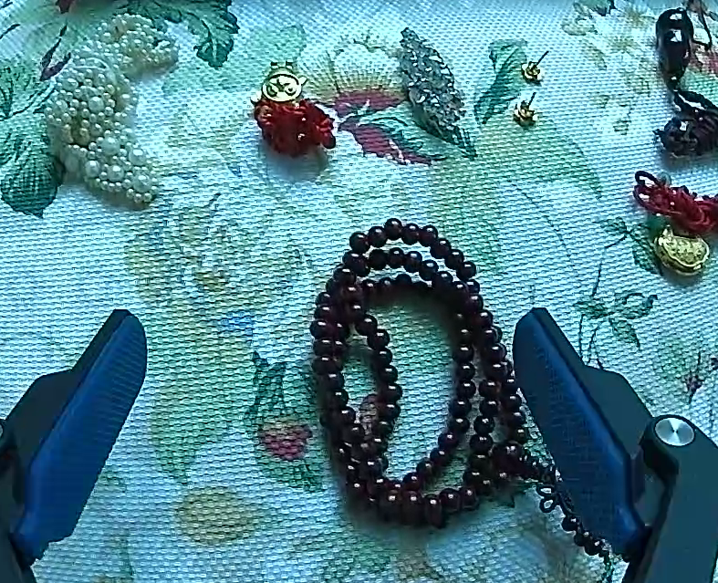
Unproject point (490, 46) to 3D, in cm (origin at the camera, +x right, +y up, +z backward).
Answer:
(4.8, 8.5, -18.2)

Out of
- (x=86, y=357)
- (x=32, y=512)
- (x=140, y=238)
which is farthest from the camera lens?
(x=140, y=238)

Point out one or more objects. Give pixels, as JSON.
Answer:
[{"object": "dark red wooden bead strand", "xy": [410, 369]}]

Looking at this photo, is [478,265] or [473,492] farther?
[478,265]

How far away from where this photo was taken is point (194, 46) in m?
0.172

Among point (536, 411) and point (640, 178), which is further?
point (640, 178)

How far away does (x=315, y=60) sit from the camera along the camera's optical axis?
0.569ft

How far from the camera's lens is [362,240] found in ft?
0.462

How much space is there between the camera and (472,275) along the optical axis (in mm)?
145

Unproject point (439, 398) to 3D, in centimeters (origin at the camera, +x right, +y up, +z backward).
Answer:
(2.0, -2.8, -14.3)

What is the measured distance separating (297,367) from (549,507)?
0.076 metres

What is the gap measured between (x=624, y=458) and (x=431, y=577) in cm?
7.1

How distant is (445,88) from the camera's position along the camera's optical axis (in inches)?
6.33

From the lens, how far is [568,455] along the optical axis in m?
0.093

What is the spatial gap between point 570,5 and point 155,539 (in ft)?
0.763

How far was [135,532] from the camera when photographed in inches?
4.90

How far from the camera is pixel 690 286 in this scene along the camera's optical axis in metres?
0.158

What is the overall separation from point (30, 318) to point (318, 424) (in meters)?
0.084
